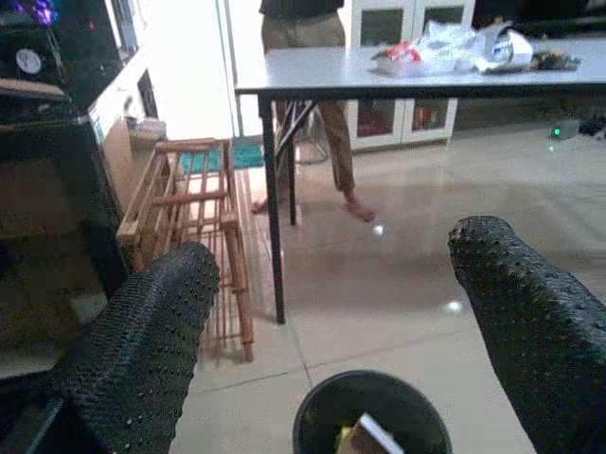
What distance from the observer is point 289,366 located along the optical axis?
1026 mm

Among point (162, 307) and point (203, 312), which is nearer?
point (162, 307)

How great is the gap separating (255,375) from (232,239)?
401 mm

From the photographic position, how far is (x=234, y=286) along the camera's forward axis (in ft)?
2.943

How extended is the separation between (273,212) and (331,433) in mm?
511

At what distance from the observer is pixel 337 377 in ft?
2.301

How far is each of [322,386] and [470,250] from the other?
0.660m

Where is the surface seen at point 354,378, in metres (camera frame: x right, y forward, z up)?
(0.093, 0.715, -0.277)

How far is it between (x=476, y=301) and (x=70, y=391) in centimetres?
7.6

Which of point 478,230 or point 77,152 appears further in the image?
point 77,152

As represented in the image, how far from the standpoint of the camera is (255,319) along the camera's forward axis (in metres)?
1.171

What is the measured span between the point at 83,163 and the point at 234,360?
622mm

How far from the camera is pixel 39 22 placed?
105.4 cm

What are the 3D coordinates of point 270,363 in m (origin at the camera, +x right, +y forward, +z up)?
(-0.093, 1.032, -0.359)

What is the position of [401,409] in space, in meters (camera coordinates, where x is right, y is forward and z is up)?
(0.180, 0.710, -0.332)

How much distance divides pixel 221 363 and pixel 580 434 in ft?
3.494

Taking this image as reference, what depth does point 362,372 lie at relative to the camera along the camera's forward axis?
0.712 metres

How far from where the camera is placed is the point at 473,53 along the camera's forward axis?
0.848m

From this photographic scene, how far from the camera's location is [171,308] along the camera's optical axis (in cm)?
7.3

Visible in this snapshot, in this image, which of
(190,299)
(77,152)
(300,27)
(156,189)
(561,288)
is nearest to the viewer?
(561,288)

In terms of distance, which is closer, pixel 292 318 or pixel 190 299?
pixel 190 299

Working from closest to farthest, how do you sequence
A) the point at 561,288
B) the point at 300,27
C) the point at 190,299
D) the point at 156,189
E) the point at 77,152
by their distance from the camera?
the point at 561,288 → the point at 190,299 → the point at 77,152 → the point at 156,189 → the point at 300,27

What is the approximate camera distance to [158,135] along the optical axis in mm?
1304
